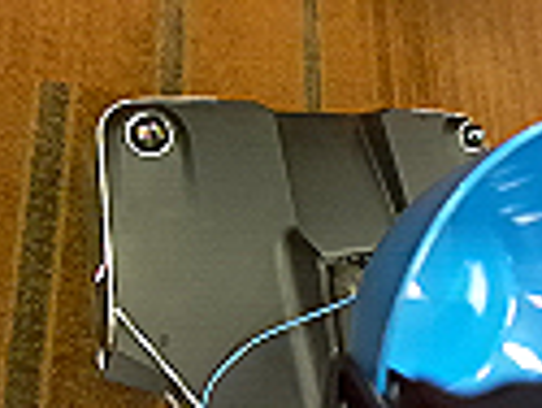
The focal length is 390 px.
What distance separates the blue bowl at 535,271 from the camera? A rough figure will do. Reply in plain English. Around 0.18m.
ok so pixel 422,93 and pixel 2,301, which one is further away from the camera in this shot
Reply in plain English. Pixel 422,93 sits farther back.
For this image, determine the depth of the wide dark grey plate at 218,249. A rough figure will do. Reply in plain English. Roughly 0.46m.
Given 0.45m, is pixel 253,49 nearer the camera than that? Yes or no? No.
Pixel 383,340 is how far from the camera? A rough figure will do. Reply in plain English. Its depth is about 0.16m.
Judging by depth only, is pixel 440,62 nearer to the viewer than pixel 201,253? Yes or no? No.
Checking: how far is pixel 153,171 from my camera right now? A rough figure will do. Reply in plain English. It's 0.47m away.
